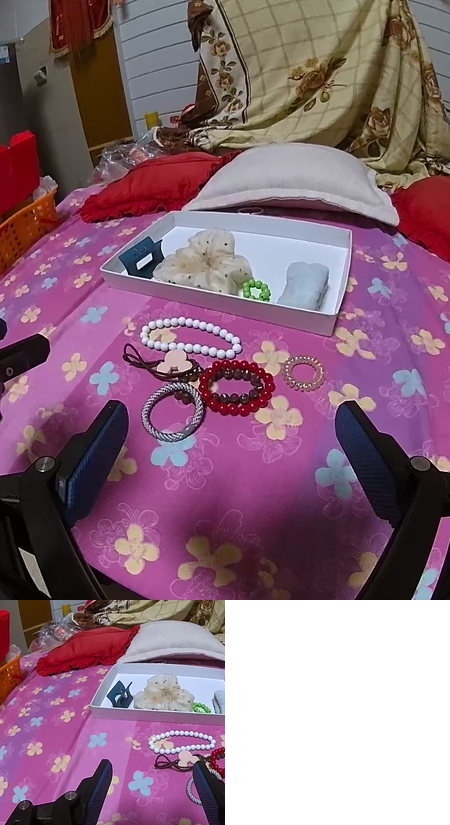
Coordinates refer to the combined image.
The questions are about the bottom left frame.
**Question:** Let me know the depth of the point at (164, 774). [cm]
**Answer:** 23.7 cm.

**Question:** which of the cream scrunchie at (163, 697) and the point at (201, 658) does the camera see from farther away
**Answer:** The point at (201, 658).

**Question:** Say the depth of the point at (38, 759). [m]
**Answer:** 0.304 m.

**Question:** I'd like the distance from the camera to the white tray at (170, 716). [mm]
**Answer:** 306 mm.

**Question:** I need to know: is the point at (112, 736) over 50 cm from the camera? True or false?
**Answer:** False.

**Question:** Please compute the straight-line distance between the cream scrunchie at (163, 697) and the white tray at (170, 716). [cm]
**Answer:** 5.1 cm.

